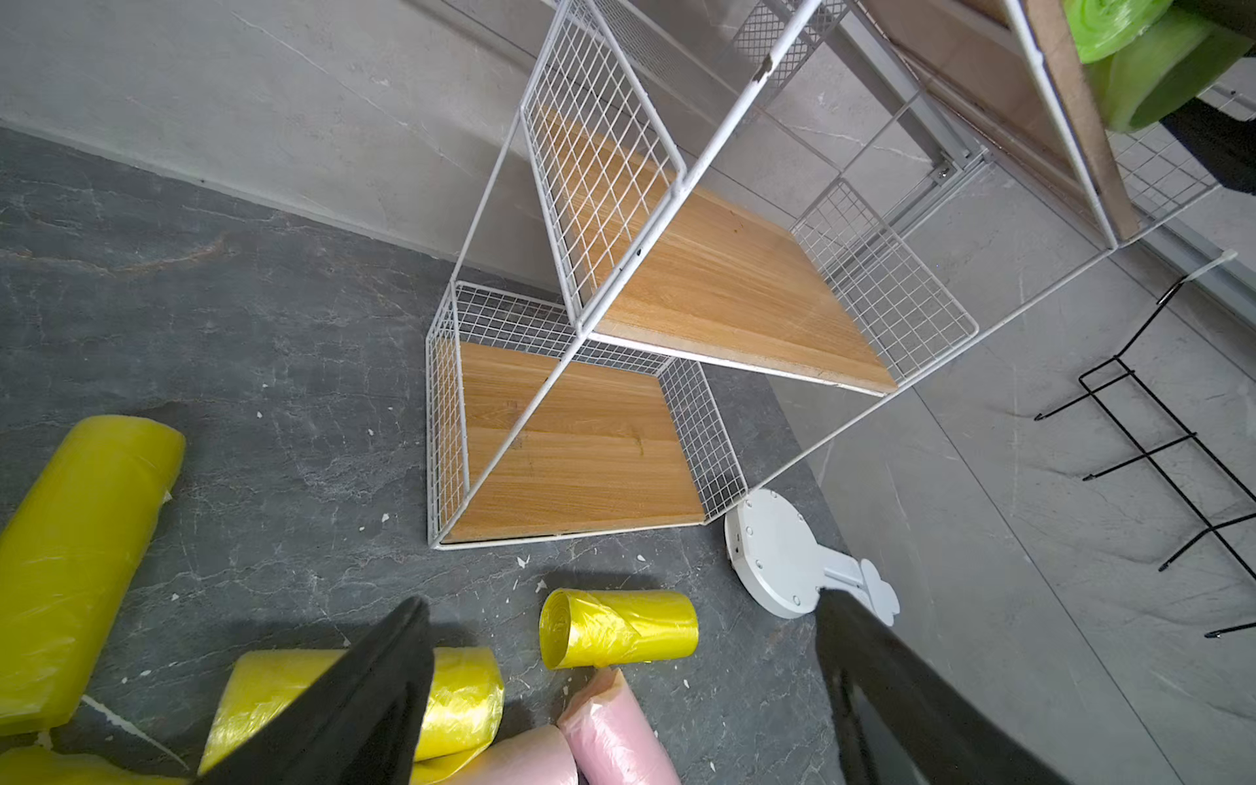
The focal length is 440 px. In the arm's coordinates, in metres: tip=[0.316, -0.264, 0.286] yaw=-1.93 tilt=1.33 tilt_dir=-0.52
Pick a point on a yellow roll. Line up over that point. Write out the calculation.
Yellow roll: pixel (618, 628)
Spot straight below the gripper: (367, 780)
Error right in the picture ≈ 0.133 m
Error up in the picture ≈ 0.084 m
Picture right, in the arm's axes = (cos(yaw), sin(yaw)) = (cos(-1.93), sin(-1.93)) = (-0.352, -0.936)
Picture up, in the arm's axes = (-sin(yaw), cos(yaw)) = (0.936, -0.352)
Move = error right × picture right + error up × picture up = 0.133 × (-0.352, -0.936) + 0.084 × (0.936, -0.352) = (0.032, -0.154) m
Goal = tip + move = (0.316, -0.264) + (0.032, -0.154) = (0.348, -0.418) m
Distance to move = √(0.032² + (-0.154)²) = 0.157 m
Lined up to begin with (within 0.02 m)? 0.157 ≥ 0.02, so no
